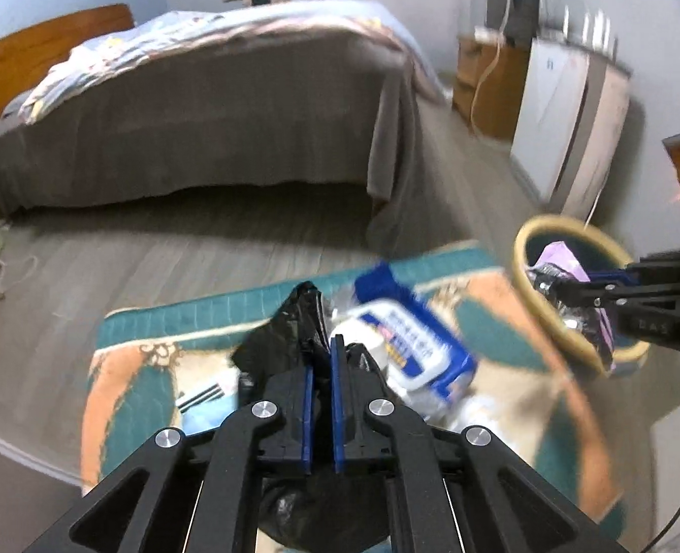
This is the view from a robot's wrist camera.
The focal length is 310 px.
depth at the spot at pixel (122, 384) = 253mm
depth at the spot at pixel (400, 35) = 494mm
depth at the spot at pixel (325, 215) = 837mm
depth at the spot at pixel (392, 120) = 542mm
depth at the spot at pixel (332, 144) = 612mm
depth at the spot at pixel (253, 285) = 661mm
